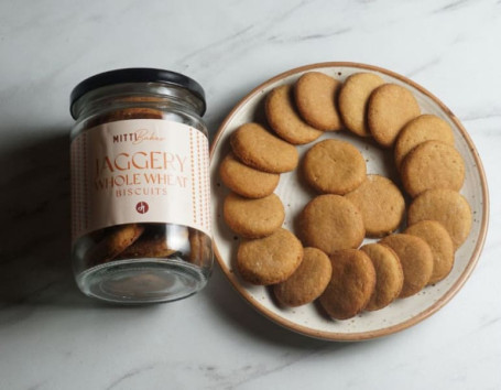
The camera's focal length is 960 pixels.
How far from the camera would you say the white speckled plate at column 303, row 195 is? 27.0 inches
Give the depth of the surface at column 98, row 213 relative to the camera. 23.2 inches
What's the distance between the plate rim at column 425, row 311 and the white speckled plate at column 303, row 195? 4.6 inches
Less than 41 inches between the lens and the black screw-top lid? yes
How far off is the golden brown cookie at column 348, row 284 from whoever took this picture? 25.6 inches
